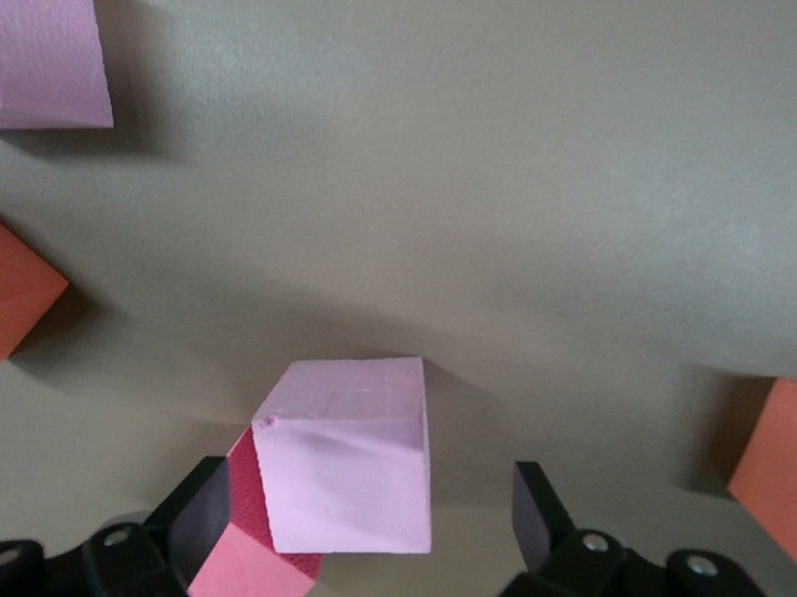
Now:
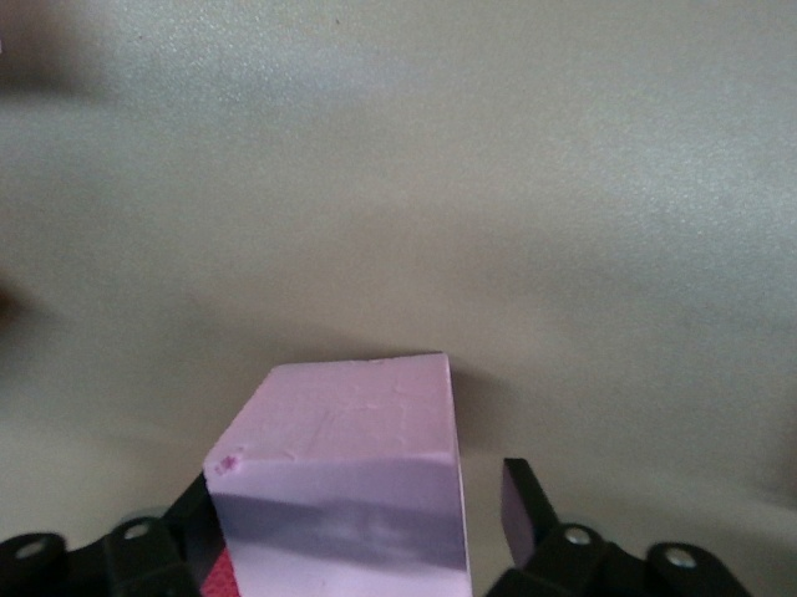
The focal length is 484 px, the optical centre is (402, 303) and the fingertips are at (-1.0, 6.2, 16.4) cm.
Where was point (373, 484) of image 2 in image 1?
[365, 438]
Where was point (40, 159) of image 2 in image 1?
[131, 202]
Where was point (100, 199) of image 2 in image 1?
[172, 232]
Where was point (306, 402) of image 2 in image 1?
[319, 385]
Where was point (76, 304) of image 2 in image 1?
[145, 308]
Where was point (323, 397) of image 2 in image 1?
[330, 383]
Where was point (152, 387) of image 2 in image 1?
[197, 373]
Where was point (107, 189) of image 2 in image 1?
[178, 226]
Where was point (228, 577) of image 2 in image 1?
[257, 509]
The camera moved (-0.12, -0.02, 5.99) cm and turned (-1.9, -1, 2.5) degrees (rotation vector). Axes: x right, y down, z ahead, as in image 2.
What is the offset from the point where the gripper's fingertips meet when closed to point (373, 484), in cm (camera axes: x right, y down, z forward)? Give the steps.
Match in image 1: (365, 438)
Lens distortion: small
With the camera's turn undone = (365, 438) rotated by (1.9, 1, -2.5) degrees = (379, 422)
Disparity in y = 422 - 484 = -62 px
Pixels from centre = 422 - 303 = 119 px
Depth = (focal length · move down - pixels from centre · move ahead) / disparity = (484 · (-0.02) - 119 · 5.99) / (-62) = (-9.68 - 712.81) / (-62) = -722.49 / (-62) = 11.7 cm
Right of the camera = (x - centre x) · depth / focal length = (373 - 402) · 11.7 / 484 = -0.7 cm
Down from the camera = (y - centre y) · depth / focal length = (484 - 303) · 11.7 / 484 = 4.4 cm
From the fingertips = (right, down, depth) - fingertips = (-0.7, 4.4, 11.7) - (-1.0, 6.2, 16.4) = (0.3, -1.8, -4.7) cm
Between the fingers? no
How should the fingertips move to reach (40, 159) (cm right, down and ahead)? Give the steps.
Match in image 1: (131, 202)
Lens distortion: small
With the camera's turn undone = (131, 202) rotated by (1.9, 1, -2.5) degrees = (136, 198)
Disparity in x = 136 - 40 = 96 px
Pixels from centre = 136 - 402 = -266 px
Depth = (focal length · move right - pixels from centre · move ahead) / disparity = (484 · (-0.12) - (-266) · 5.99) / 96 = (-58.08 - (-1593.34)) / 96 = 1535.26 / 96 = 16.0 cm
Right of the camera = (x - centre x) · depth / focal length = (40 - 402) · 16.0 / 484 = -12.0 cm
Down from the camera = (y - centre y) · depth / focal length = (159 - 303) · 16.0 / 484 = -4.8 cm
From the fingertips = (right, down, depth) - fingertips = (-12.0, -4.8, 16.0) - (-1.0, 6.2, 16.4) = (-11.0, -11.0, -0.4) cm
Between the fingers? no
